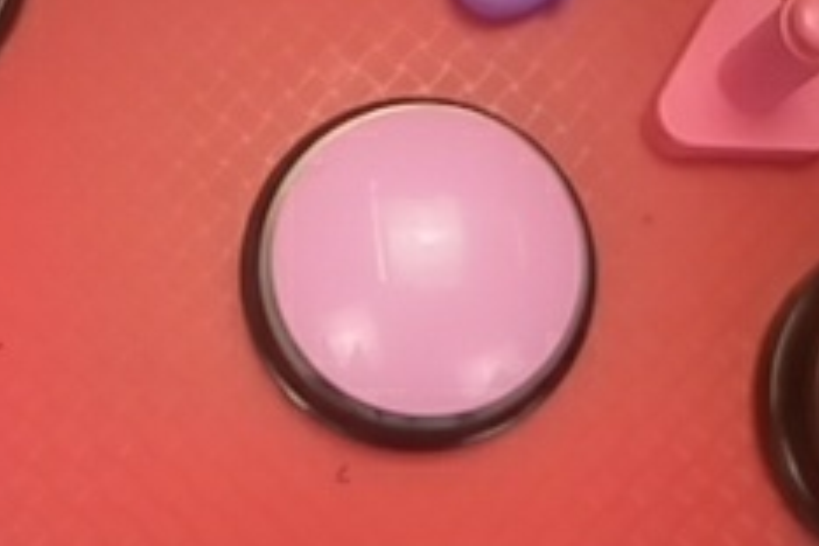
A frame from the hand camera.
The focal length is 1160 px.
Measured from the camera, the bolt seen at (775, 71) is 26.2cm away.
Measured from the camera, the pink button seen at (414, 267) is 26.4cm away.
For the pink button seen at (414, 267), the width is 8.0cm.
